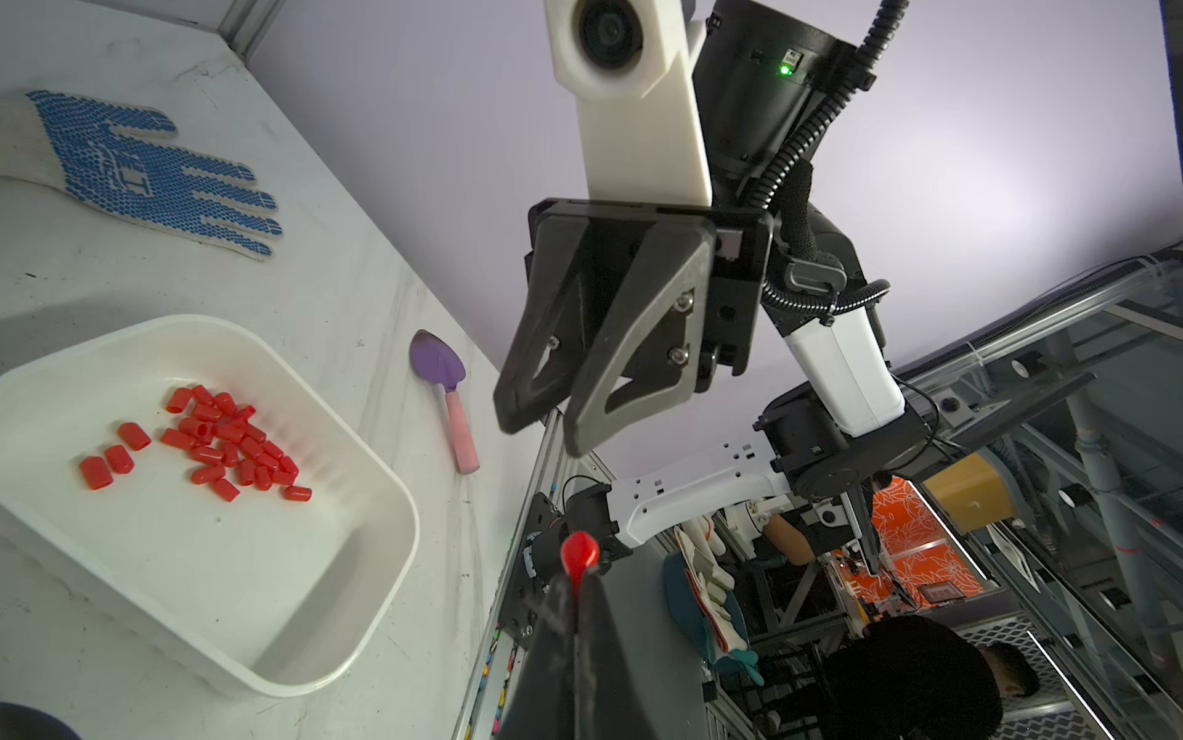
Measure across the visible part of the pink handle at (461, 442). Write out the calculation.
True size ≈ 10.5 cm
Opposite edges: (447, 392), (470, 472)
Apparent size = √((470 − 447)² + (472 − 392)²) = 83 px
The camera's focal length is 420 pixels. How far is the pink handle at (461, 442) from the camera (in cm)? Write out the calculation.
Depth = focal length × true size / apparent size = 420 × 10.5 / 83 = 53.1 cm
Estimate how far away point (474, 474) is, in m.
0.56
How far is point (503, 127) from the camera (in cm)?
62.2
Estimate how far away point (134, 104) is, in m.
0.41
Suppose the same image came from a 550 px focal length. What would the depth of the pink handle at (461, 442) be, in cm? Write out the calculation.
Depth = focal length × true size / apparent size = 550 × 10.5 / 83 = 69.6 cm
